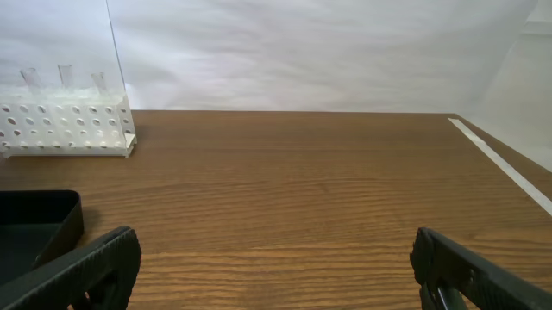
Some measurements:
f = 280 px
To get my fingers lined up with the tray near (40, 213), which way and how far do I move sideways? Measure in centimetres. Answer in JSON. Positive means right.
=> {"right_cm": -27}
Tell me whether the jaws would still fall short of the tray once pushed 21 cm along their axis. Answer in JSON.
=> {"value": false}
